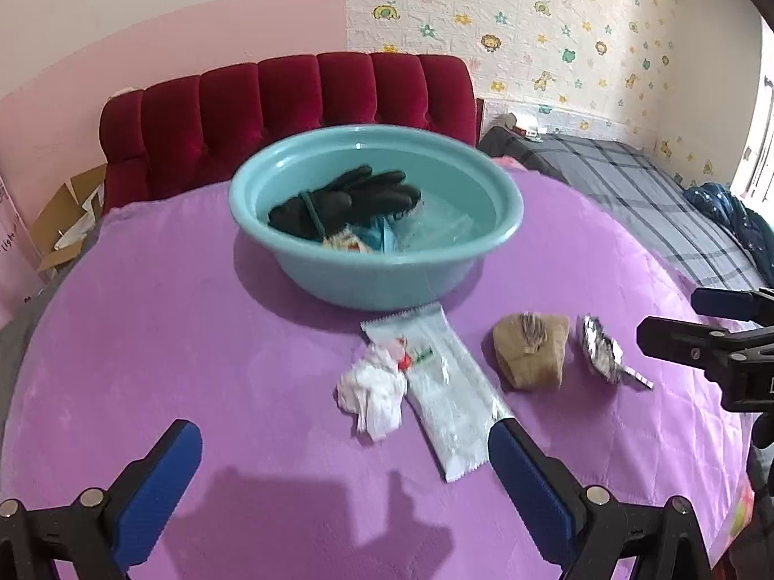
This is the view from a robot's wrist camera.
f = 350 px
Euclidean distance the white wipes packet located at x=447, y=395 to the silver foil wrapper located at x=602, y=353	13.7 centimetres
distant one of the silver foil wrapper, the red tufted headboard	the red tufted headboard
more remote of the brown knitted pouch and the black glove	the black glove
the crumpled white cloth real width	4.0 centimetres
